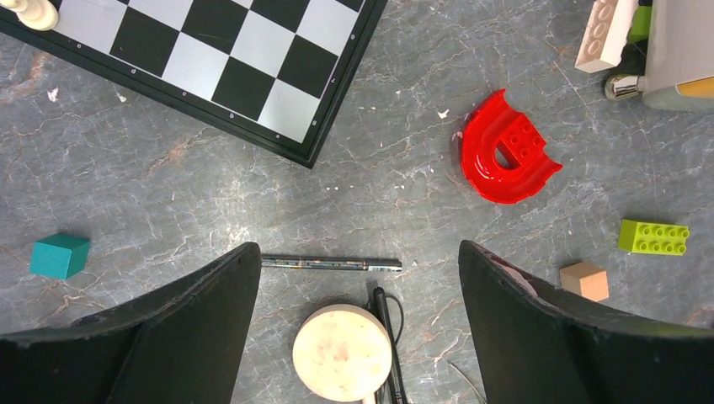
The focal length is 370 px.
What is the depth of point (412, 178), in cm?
33.5
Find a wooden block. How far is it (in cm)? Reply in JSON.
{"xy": [583, 278], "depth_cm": 34.9}
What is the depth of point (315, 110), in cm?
27.5
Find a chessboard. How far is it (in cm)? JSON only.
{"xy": [246, 62], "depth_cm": 26.1}
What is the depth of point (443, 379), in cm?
37.0
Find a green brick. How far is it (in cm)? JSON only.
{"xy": [646, 237], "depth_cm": 36.8}
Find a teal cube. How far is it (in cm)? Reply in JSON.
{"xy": [61, 252], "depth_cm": 26.9}
